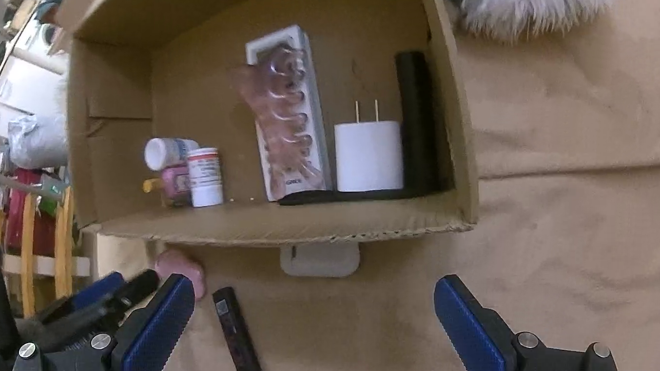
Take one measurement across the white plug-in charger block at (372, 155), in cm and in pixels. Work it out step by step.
Physical size ≈ 4.1 cm
Edges: (335, 157), (402, 154)
Size in the image = √((402 − 335)² + (157 − 154)²) = 67 px
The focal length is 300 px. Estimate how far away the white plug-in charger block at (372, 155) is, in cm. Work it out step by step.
Distance from the camera = focal length × physical size / size in the image = 300 × 4.1 / 67 = 18.4 cm
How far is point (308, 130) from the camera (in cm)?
19.1
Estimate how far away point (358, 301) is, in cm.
18.2
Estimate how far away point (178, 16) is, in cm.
21.5
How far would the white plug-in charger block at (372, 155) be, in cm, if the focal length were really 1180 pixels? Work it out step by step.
Distance from the camera = focal length × physical size / size in the image = 1180 × 4.1 / 67 = 72.2 cm
